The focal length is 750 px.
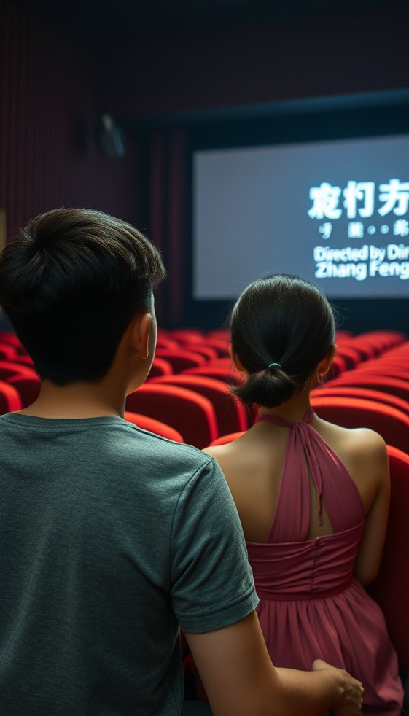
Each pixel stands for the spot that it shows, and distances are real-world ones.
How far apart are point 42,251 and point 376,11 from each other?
10.2m

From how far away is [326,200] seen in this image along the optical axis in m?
10.6

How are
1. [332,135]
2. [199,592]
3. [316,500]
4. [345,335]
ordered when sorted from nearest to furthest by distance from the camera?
[199,592]
[316,500]
[345,335]
[332,135]

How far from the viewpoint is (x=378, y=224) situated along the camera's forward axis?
33.7 ft

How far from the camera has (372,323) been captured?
427 inches

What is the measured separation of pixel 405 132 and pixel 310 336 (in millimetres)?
10108

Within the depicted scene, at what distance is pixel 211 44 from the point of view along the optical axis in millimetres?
10519

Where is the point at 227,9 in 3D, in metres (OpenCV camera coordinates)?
(0.30, -4.55, 9.78)

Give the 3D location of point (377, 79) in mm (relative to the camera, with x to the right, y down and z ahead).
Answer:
(2266, -3648, 9831)

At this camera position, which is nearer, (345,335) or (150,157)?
(345,335)

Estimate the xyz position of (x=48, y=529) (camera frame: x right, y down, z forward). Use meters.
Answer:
(-0.18, 0.19, 0.86)

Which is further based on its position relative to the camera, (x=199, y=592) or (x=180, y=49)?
(x=180, y=49)

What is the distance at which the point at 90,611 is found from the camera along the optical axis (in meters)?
0.86

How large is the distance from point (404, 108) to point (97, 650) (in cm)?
1088

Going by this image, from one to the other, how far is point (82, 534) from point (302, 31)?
10478 millimetres

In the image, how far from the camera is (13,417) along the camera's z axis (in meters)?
0.93

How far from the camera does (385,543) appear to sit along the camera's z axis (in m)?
1.43

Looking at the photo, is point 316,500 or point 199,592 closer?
point 199,592

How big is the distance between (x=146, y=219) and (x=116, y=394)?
1143cm

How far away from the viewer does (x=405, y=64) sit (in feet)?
31.8

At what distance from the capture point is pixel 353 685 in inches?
44.1

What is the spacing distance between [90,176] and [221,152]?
6.51 ft

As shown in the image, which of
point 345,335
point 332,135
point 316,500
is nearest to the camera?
point 316,500
